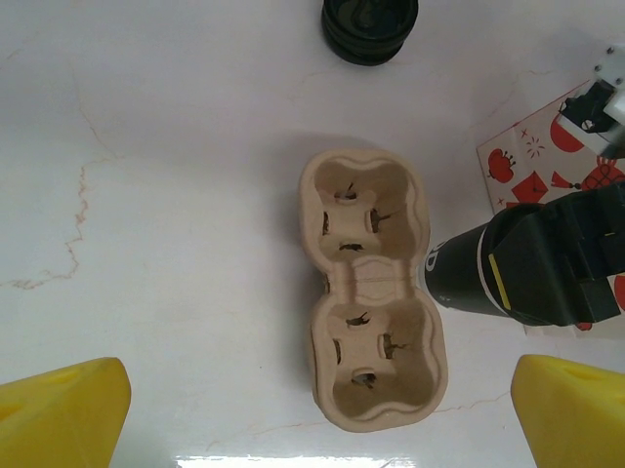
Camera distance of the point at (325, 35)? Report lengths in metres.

about 0.377 m

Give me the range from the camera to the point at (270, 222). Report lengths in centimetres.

about 33.0 cm

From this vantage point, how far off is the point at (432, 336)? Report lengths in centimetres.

about 29.4 cm

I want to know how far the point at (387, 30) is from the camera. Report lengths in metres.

about 0.365 m

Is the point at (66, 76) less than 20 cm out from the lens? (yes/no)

no

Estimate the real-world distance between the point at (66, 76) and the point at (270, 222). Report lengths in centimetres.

about 19.8 cm

